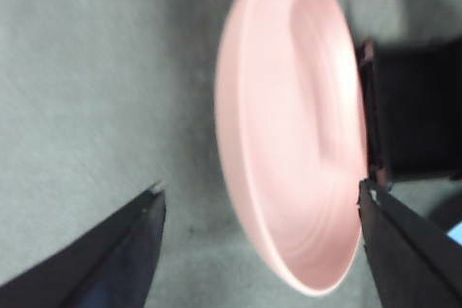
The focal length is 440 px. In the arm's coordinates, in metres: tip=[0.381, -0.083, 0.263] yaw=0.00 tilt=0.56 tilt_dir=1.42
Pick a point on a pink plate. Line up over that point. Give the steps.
Pink plate: at (289, 101)
Where the gripper would land: (251, 188)
Offset right in the image ≈ 0.033 m
Offset up in the image ≈ 0.057 m
Image right, in the arm's axes = (cos(yaw), sin(yaw)) = (cos(0.00), sin(0.00)) = (1.000, 0.000)
Image up, in the arm's axes = (-sin(yaw), cos(yaw)) = (0.000, 1.000)
Move = offset right · image right + offset up · image up = 0.033 · (1.000, 0.000) + 0.057 · (0.000, 1.000) = (0.033, 0.057) m
New position = tip + move = (0.381, -0.083) + (0.033, 0.057) = (0.414, -0.026) m
Length of the move = √(0.033² + 0.057²) = 0.066 m
Lined up already (within 0.02 m)? 0.066 ≥ 0.02, so no
